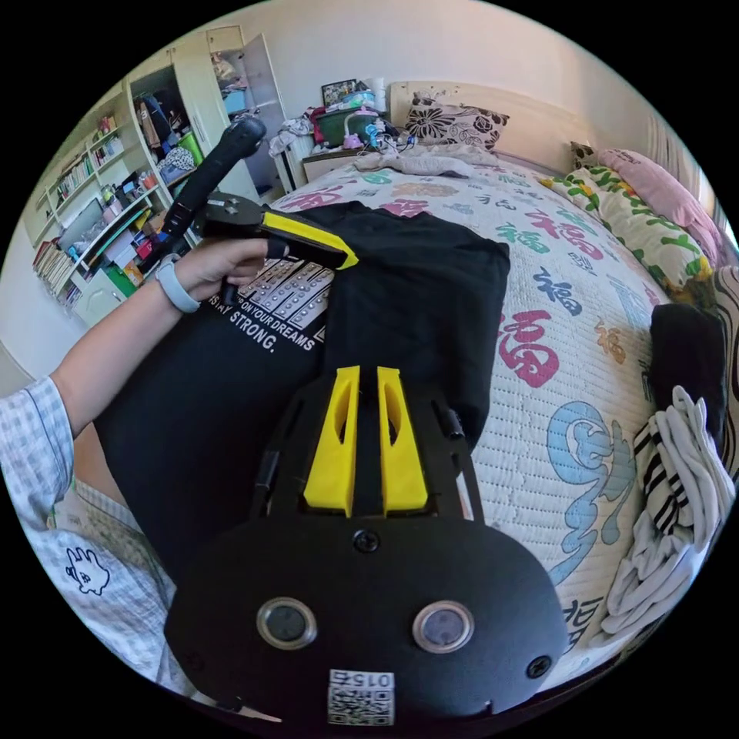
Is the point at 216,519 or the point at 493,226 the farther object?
the point at 493,226

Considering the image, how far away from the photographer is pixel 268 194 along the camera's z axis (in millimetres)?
1962

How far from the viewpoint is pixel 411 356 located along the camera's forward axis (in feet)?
0.708

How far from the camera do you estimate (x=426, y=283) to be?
253 mm

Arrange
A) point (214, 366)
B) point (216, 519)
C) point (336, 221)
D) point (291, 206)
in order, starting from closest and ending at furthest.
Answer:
point (216, 519) → point (214, 366) → point (336, 221) → point (291, 206)

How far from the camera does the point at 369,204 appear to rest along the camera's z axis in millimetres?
456

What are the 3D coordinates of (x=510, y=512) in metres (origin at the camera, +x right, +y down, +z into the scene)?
(0.122, 0.119, 0.142)

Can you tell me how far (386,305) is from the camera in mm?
255

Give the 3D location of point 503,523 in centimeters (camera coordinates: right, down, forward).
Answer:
(11.4, 12.8, 13.9)

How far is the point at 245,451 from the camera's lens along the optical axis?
194mm

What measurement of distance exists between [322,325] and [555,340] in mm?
297

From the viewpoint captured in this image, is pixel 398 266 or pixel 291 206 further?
pixel 291 206

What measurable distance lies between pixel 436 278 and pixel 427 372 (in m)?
0.133

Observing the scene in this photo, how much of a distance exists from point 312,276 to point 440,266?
0.193 m

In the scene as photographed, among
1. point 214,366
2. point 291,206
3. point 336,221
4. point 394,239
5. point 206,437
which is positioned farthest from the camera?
point 291,206

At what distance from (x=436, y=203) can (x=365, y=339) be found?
1.542ft

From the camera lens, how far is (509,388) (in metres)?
0.193

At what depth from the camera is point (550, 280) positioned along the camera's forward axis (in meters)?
0.259

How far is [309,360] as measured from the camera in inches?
9.37

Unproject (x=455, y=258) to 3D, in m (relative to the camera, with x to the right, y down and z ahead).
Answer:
(0.125, -0.173, 0.278)

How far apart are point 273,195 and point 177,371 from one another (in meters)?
3.055

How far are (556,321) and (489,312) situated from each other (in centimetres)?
11.8

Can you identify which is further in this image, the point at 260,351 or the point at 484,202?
the point at 484,202
